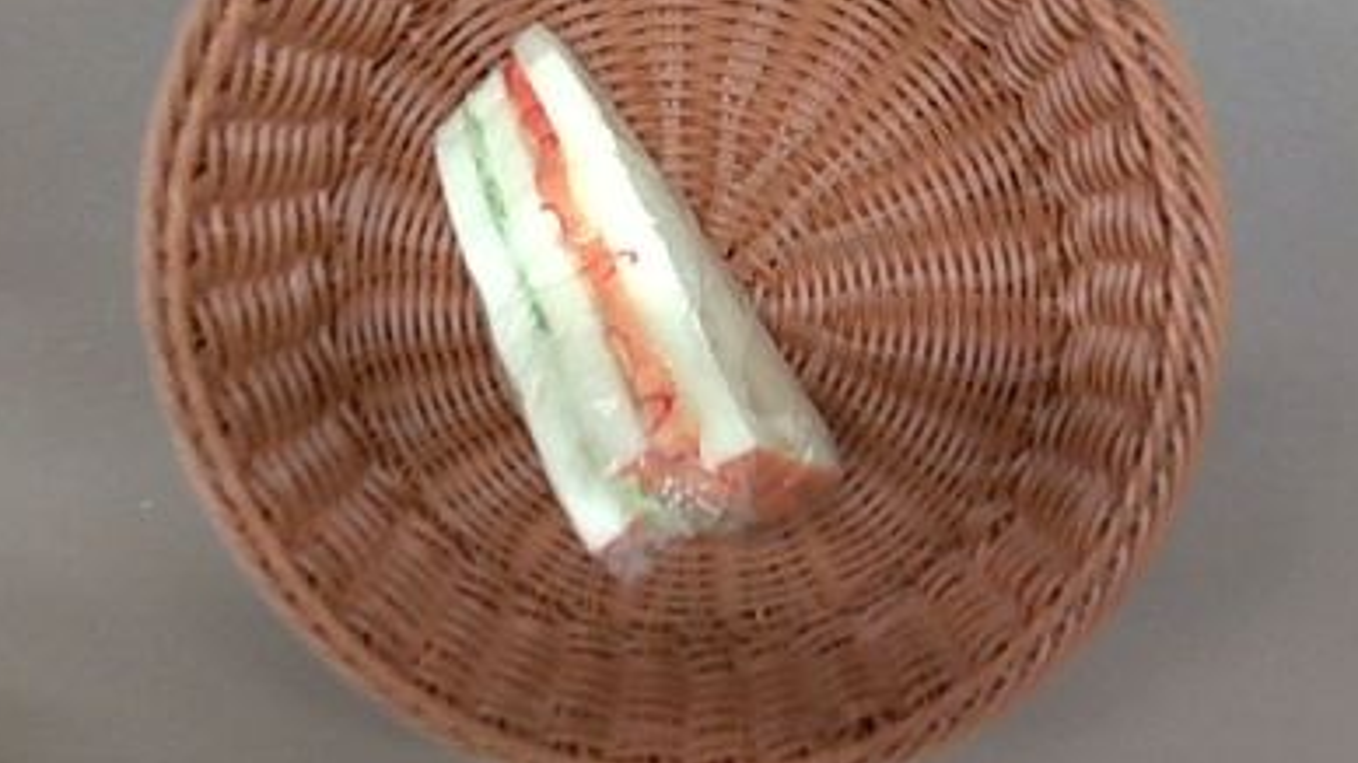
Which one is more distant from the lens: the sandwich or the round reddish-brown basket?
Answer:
It's the round reddish-brown basket.
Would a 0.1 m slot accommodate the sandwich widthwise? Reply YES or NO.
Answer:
YES
